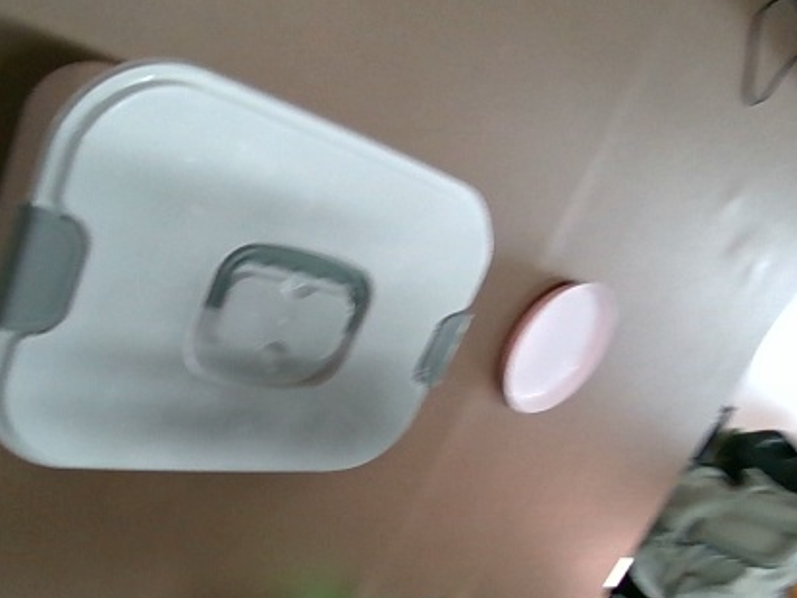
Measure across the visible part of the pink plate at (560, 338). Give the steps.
Real size ≈ 18.0 cm
Edges: (524, 411), (587, 283)
Apparent size = √((587 - 524)² + (411 - 283)²) = 143 px
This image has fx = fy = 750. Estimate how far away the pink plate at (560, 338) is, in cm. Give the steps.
Distance from the camera = focal length × real size / apparent size = 750 × 18.0 / 143 = 94.4 cm
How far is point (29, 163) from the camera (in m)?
0.379
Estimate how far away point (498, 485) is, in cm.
107.5
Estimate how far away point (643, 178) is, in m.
0.908
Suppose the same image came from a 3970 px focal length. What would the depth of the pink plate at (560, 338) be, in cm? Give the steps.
Distance from the camera = focal length × real size / apparent size = 3970 × 18.0 / 143 = 499.7 cm
